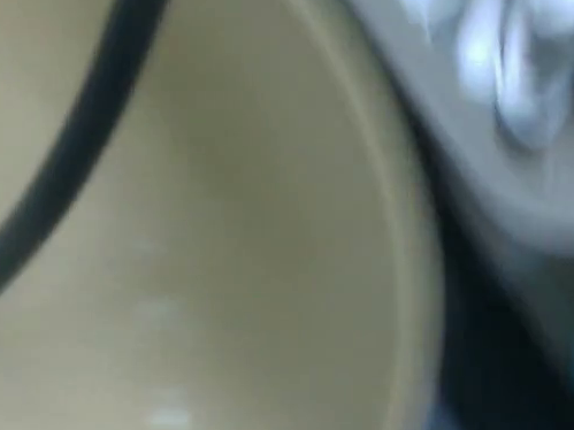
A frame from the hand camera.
Q1. Of the spot at pixel <63, 313> and the spot at pixel <391, 43>, is the latter farther from the camera?
(a) No
(b) Yes
A1. (a) No

Q2. Where along the depth axis is the spot at pixel <536, 223>, counting from the camera?
(a) 313 millimetres
(b) 563 millimetres
(c) 174 millimetres
A2. (a) 313 millimetres

Q3. How much more depth does the spot at pixel <556, 125> have than the spot at pixel <188, 233>?
(a) 29 millimetres
(b) 52 millimetres
A3. (b) 52 millimetres

Q4. How far away does the spot at pixel <157, 375> sit from the point where this was shot?
(a) 164 millimetres
(b) 234 millimetres
(c) 334 millimetres
(d) 477 millimetres
A4. (c) 334 millimetres

